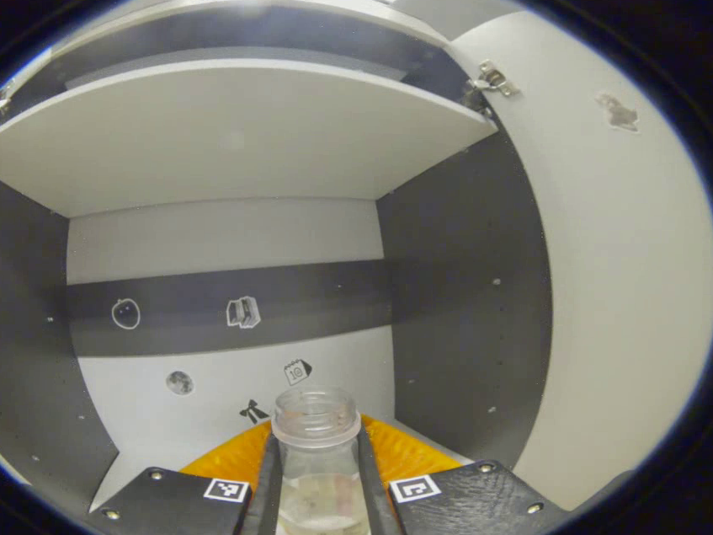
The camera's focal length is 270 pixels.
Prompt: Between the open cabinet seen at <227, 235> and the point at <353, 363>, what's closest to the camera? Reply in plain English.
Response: Comparing the open cabinet seen at <227, 235> and the point at <353, 363>, the smaller distance from the camera belongs to the open cabinet seen at <227, 235>.

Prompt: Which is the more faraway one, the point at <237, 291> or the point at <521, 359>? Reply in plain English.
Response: Of the point at <237, 291> and the point at <521, 359>, the more distant from the viewpoint is the point at <237, 291>.

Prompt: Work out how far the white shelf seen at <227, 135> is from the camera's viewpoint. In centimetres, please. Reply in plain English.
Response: Along the camera's viewing axis, the white shelf seen at <227, 135> is 20.1 cm out.

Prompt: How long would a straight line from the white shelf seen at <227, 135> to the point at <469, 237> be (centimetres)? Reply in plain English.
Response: The direct distance between the white shelf seen at <227, 135> and the point at <469, 237> works out to 27.4 cm.

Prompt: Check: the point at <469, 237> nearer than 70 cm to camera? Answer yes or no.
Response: yes

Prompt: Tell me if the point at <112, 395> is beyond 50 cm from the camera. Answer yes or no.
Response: no

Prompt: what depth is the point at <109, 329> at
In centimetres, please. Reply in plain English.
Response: The estimated depth of the point at <109, 329> from the camera is 24.2 cm.

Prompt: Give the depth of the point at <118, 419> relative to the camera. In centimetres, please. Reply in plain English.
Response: Seen from the camera, the point at <118, 419> lies at a depth of 21.8 cm.

